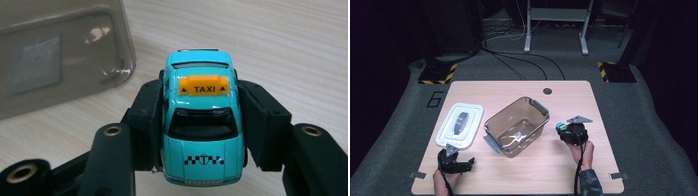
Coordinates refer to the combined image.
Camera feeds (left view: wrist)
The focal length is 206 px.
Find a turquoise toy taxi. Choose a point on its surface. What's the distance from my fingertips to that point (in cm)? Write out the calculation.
Where the fingertips would meet: at (198, 94), depth ~ 11.2 cm
Turquoise toy taxi: at (201, 115), depth ~ 8.3 cm
Ahead = object depth - fingertip depth = 8.3 - 11.2 = -2.9 cm
Right of the fingertips ~ -0.1 cm
Down from the fingertips ~ 0.7 cm
Distance = sqrt(ahead**2 + right**2 + down**2) = sqrt((-2.9)**2 + (-0.1)**2 + 0.7**2) = 3.0 cm
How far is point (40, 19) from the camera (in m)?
0.252
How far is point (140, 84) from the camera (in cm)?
19.9
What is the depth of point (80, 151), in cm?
16.8
